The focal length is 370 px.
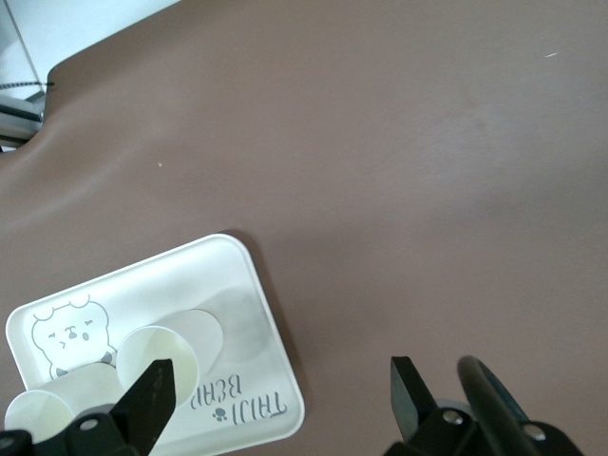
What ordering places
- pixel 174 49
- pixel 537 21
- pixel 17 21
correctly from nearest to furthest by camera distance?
pixel 537 21 < pixel 174 49 < pixel 17 21

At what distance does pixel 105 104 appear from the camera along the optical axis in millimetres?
388

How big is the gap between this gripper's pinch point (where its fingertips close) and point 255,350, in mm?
232

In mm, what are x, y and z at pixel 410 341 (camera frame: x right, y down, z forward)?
(102, 110, 359)

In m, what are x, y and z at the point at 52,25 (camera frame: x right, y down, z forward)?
(-0.272, -0.220, 0.392)

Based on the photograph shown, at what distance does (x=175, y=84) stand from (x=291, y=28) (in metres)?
0.130

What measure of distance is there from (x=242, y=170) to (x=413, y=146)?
0.552 feet

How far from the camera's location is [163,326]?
1.057 feet

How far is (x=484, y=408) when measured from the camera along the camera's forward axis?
10.4 centimetres

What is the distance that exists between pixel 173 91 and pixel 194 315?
0.756 ft

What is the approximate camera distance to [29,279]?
420 mm

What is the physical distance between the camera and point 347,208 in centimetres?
35.9

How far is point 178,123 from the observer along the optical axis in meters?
0.378

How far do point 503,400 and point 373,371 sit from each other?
277mm

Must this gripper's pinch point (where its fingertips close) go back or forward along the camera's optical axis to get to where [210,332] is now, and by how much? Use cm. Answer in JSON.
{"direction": "forward", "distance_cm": 19.6}

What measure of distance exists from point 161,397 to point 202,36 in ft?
1.145

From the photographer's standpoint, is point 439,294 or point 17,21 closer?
point 439,294

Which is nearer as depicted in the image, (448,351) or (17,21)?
(448,351)

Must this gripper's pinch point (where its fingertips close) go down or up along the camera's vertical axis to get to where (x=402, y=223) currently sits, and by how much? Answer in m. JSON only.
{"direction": "up", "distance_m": 0.065}

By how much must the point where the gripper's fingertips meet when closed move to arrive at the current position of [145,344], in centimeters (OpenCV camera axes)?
(-13.1, 4.2, 15.9)

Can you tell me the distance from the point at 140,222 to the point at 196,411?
0.704 feet

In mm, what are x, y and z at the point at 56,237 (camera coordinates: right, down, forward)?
(-281, 10, 410)

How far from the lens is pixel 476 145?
0.336 m

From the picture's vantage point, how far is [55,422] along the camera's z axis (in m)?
0.339

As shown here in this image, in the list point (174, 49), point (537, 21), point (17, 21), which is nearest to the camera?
point (537, 21)

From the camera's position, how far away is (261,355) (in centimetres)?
38.2

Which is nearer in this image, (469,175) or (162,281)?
(469,175)
